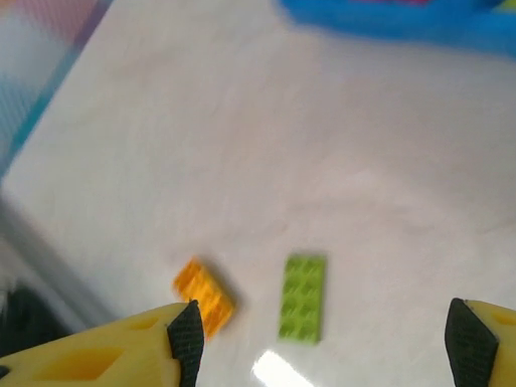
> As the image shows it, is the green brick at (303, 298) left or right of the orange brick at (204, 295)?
Right
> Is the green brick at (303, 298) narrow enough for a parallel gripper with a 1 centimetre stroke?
No
